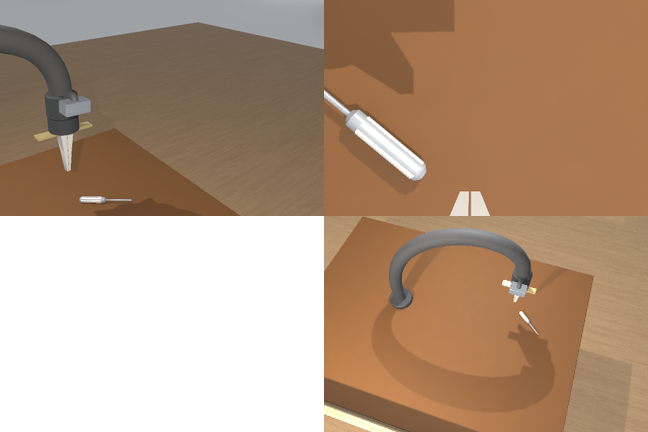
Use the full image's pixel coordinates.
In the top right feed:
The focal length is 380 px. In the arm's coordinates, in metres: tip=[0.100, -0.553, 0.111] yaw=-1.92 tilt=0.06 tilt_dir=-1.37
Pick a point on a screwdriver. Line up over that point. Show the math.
Screwdriver: at (370, 132)
Going straight down, the gripper lands at: (462, 149)
Offset right in the image ~ -0.055 m
Offset up in the image ~ 0.014 m
Image right, in the arm's axes = (cos(yaw), sin(yaw)) = (cos(-1.92), sin(-1.92)) = (-0.342, -0.940)
Image up, in the arm's axes = (-sin(yaw), cos(yaw)) = (0.940, -0.342)
Move = offset right * image right + offset up * image up = -0.055 * (-0.342, -0.940) + 0.014 * (0.940, -0.342) = (0.032, 0.047) m
Target = tip + move = (0.100, -0.553) + (0.032, 0.047) = (0.132, -0.506) m
Distance to move = sqrt(0.032**2 + 0.047**2) = 0.057 m
Already lined up (within 0.02 m)? 0.057 >= 0.02, so no
